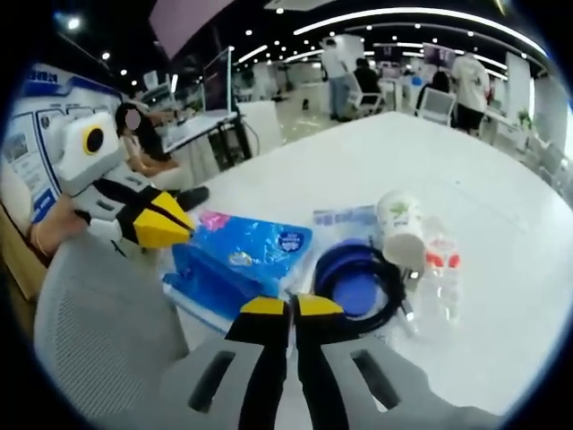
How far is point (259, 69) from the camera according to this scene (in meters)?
4.160

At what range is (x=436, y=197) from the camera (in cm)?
29.7

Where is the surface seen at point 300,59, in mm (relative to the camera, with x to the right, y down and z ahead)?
(266, -4104, 3931)

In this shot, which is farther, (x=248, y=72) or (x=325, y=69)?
(x=248, y=72)

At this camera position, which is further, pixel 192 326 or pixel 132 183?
pixel 192 326

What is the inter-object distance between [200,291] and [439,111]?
254.5 centimetres

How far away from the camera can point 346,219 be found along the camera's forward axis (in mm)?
280

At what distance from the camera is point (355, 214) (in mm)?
277

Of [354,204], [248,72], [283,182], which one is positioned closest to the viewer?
[354,204]

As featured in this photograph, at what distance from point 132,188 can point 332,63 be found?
12.210 feet

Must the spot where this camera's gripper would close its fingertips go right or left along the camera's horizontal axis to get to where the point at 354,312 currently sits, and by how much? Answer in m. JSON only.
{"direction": "right", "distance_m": 0.057}

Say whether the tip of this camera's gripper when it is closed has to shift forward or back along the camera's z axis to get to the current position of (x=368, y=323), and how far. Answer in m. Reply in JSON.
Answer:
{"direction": "forward", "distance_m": 0.031}

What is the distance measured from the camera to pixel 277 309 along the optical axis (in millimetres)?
91

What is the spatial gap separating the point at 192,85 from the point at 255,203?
4602 mm

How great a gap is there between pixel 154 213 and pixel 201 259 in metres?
0.055

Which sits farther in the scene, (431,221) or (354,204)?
(354,204)

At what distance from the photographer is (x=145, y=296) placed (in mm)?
228

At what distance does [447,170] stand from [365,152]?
0.776 ft

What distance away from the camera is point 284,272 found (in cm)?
11.5

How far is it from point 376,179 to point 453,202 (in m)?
0.179

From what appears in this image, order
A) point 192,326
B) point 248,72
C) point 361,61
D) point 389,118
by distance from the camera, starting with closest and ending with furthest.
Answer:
point 192,326 < point 389,118 < point 361,61 < point 248,72

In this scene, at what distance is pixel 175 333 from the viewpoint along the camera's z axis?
0.597 feet

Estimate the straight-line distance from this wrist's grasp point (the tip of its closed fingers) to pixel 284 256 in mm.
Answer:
29

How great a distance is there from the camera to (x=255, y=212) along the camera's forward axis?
14.00 inches

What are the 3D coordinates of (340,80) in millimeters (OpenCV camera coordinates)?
(880, -2305, 2679)

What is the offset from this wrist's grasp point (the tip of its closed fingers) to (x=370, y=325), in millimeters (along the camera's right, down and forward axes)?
(70, 61, 28)

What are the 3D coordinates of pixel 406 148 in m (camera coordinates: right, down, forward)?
(0.352, -0.191, 0.475)
